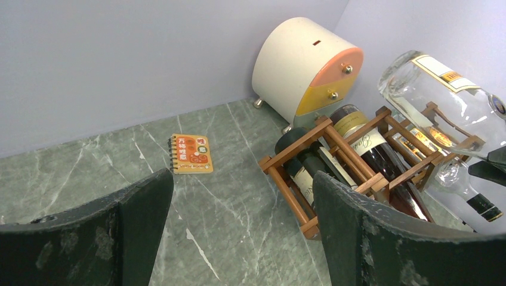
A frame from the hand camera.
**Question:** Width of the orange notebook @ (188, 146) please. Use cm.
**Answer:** 8.0 centimeters

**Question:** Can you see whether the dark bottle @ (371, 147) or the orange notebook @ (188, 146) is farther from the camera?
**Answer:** the orange notebook

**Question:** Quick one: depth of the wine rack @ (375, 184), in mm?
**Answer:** 316 millimeters

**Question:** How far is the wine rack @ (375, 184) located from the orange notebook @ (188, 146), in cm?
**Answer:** 38.1 centimeters

